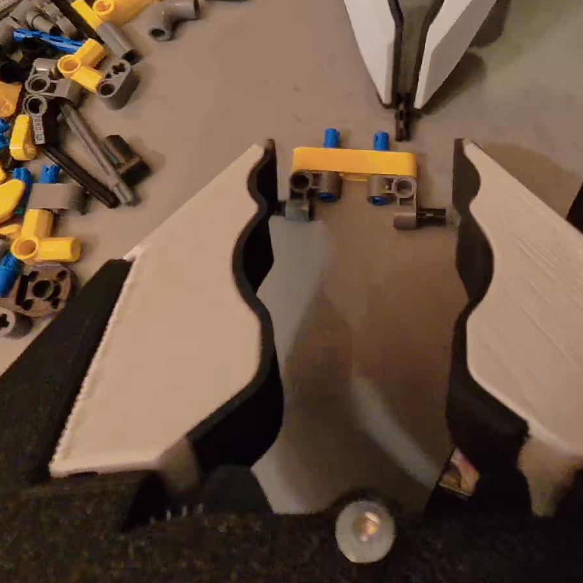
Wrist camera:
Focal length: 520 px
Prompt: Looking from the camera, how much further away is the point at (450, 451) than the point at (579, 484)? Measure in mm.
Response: 84 mm

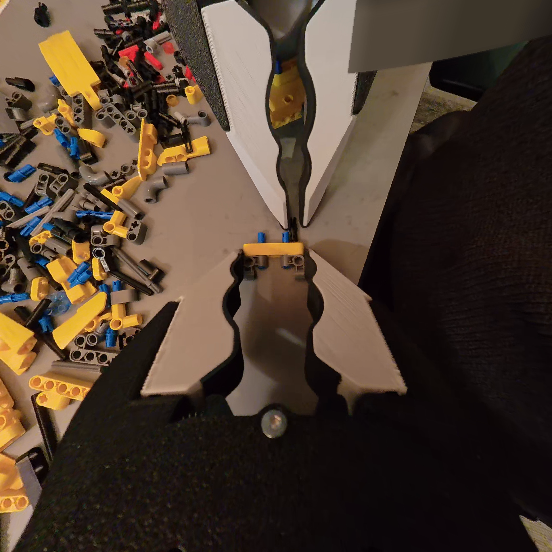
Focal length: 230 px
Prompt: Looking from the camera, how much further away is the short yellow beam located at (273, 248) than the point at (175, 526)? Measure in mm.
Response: 111 mm

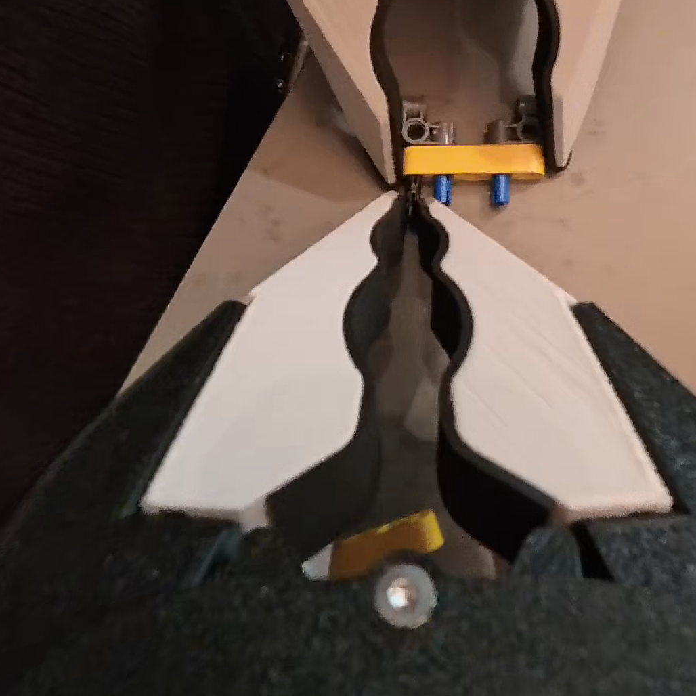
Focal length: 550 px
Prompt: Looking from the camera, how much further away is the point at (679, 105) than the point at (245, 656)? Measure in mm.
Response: 76 mm

